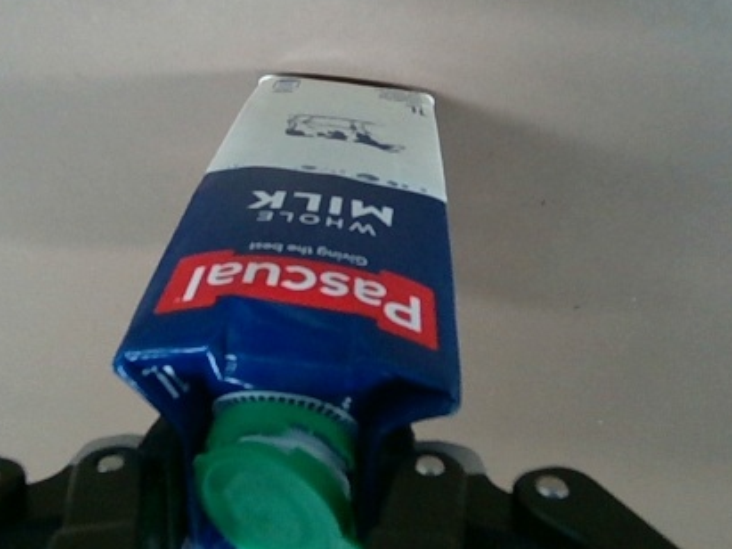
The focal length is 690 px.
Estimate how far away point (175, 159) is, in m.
0.320
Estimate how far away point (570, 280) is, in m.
0.324
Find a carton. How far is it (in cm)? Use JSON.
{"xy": [312, 273], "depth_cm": 13.7}
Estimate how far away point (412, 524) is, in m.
0.095
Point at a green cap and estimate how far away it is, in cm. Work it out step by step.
Pixel: (275, 507)
Opposite edges: (200, 502), (349, 487)
Size in pixels = sqrt((349 - 200)**2 + (502 - 487)**2) = 150 px
Actual size ~ 2.7 cm
Depth = focal length * actual size / size in pixels = 690 * 2.7 / 150 = 12.4 cm
